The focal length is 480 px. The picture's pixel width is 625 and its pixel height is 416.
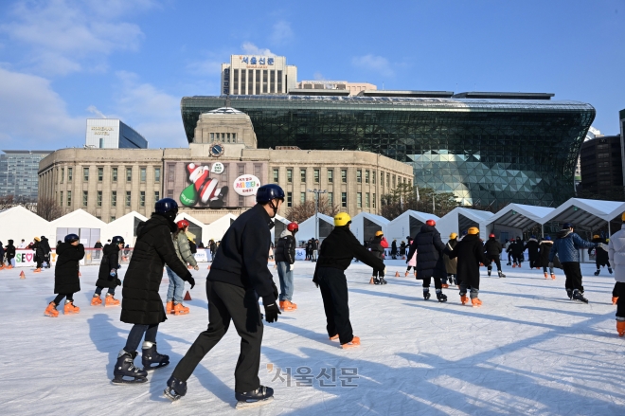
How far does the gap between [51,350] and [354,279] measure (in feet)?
42.9

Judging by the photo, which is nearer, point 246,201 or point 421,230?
point 421,230

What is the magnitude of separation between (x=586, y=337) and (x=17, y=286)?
51.8ft

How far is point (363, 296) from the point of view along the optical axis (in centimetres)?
1201

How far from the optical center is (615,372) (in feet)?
14.9

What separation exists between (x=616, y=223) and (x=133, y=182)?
193ft

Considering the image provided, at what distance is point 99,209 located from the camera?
6744cm

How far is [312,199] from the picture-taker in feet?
220

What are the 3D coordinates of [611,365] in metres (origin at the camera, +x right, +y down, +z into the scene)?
(3.00, 1.58, 4.83)

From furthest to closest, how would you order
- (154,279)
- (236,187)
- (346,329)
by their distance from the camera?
(236,187), (346,329), (154,279)

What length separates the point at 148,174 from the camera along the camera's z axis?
2677 inches

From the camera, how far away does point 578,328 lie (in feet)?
23.2

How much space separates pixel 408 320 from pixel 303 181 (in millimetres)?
61510

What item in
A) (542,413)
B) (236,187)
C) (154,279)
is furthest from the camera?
(236,187)

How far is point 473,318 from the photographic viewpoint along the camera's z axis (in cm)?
811

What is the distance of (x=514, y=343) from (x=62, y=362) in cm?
532

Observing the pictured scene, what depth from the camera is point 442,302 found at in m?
10.4

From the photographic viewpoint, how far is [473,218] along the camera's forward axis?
3397cm

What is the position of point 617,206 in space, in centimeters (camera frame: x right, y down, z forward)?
(1683, -10, 2650)

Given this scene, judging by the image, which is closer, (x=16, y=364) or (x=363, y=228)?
(x=16, y=364)

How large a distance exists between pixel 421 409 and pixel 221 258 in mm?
1896

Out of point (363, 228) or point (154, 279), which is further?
point (363, 228)

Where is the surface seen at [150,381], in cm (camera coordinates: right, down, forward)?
(-149, 159, 442)
